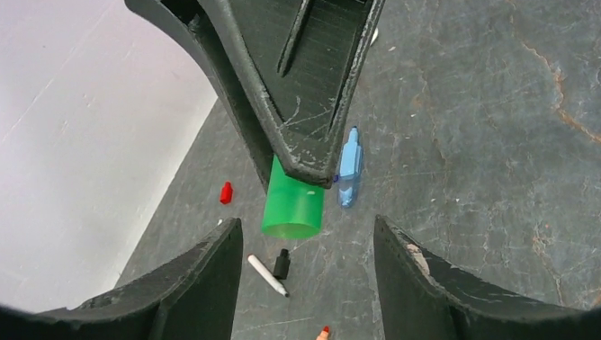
The surface at (259, 60) is how far from the camera?
A. 207 mm
B. 124 mm
C. 345 mm
B
What's the depth of the surface at (163, 17) in this frame?
A. 274 mm
B. 167 mm
B
Relative to the camera, is the surface at (280, 152) nearer than the surface at (335, 313)?
A. Yes
B. No
A
